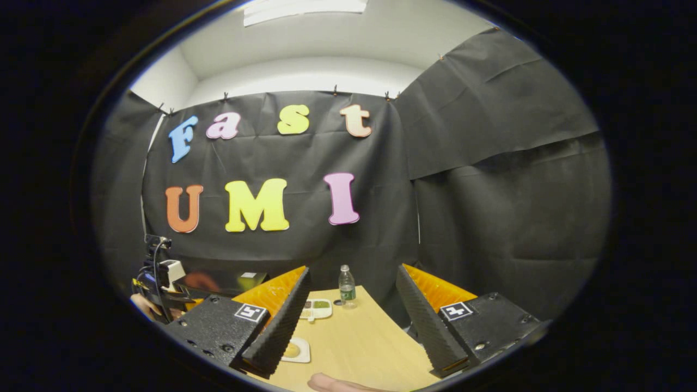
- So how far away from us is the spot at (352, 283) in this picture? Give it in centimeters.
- 57.7 cm
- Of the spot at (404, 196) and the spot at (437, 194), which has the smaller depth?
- the spot at (437, 194)
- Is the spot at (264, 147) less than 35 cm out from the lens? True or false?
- false
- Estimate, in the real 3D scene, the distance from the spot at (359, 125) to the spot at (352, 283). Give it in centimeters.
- 96.8 cm
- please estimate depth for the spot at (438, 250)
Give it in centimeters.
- 77.9 cm
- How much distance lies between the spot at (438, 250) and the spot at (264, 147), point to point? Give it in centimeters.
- 112.3 cm
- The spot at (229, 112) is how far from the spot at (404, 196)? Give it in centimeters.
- 129.2 cm
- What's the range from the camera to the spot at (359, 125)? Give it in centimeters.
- 99.0 cm
